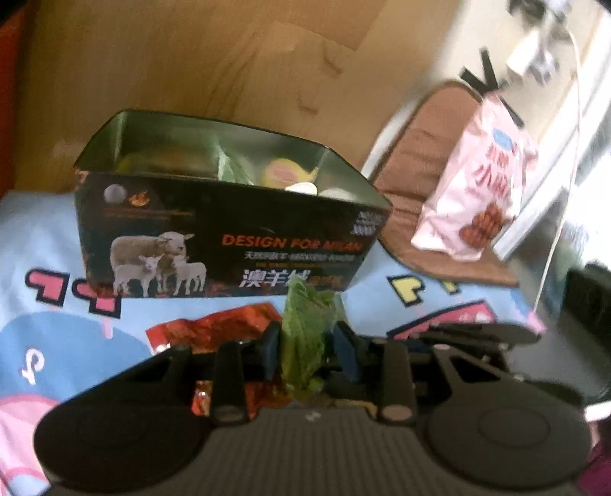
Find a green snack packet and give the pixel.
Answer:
(306, 328)

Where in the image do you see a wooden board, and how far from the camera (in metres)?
(229, 57), 0.194 metres

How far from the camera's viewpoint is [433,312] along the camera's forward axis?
0.27 metres

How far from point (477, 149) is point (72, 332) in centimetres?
41.6

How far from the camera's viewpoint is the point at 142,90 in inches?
7.23

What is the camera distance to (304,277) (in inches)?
7.90

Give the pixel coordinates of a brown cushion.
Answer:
(428, 191)

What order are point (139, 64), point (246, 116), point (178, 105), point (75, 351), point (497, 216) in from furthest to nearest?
point (497, 216) > point (246, 116) > point (178, 105) > point (139, 64) > point (75, 351)

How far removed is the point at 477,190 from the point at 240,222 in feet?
0.99

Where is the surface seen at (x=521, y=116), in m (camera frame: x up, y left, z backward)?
(0.267, -0.385, -0.364)

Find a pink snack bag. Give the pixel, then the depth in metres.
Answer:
(477, 191), 0.307 metres

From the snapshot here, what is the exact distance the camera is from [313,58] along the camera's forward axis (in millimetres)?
218

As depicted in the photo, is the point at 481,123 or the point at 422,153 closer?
the point at 481,123

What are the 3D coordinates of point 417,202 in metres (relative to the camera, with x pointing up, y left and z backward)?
(0.092, -0.162, -0.411)

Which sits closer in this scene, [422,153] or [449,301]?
[449,301]

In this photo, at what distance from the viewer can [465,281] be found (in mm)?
346

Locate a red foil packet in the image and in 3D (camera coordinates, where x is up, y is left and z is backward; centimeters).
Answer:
(214, 328), at (-3.9, 5.7, -15.7)

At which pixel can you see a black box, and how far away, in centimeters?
(229, 244), 15.4 centimeters

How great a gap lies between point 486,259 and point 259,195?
1.489ft

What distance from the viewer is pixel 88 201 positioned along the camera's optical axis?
101 mm

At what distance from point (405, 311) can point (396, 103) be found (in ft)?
0.76

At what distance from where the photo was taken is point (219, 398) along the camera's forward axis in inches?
2.48

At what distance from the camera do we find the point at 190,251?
0.476 ft
